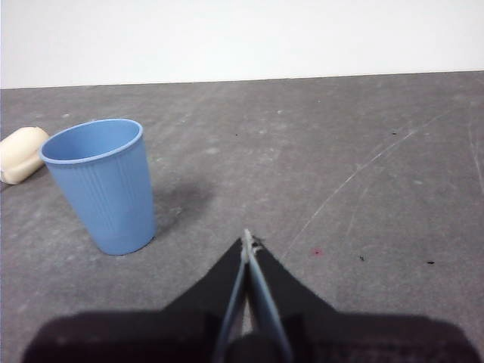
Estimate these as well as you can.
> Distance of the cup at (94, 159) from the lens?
Looks like 254 mm.
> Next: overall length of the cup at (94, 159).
It's about 123 mm long.
